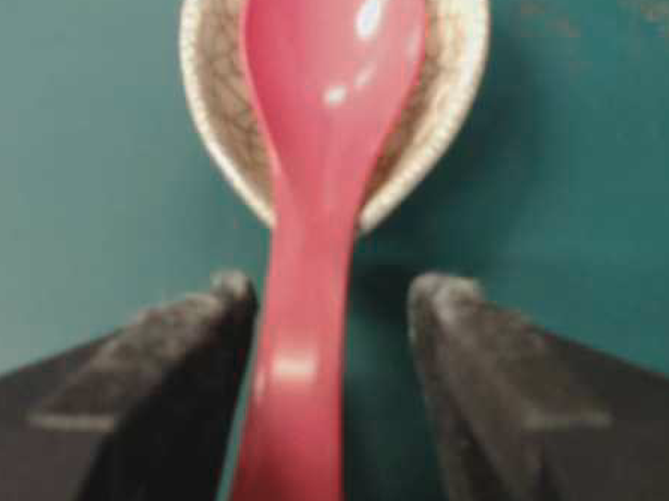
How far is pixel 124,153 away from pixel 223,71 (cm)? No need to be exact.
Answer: That's roughly 3 centimeters.
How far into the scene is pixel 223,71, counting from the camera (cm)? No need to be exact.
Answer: Maybe 21 centimeters.
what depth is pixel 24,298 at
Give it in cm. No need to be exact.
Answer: Looks like 20 centimeters.
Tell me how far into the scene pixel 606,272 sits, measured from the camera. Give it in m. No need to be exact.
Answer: Roughly 0.20 meters from the viewpoint.
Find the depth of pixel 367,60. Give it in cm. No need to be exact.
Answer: That's 20 centimeters.
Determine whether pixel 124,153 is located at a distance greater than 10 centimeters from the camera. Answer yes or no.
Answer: yes
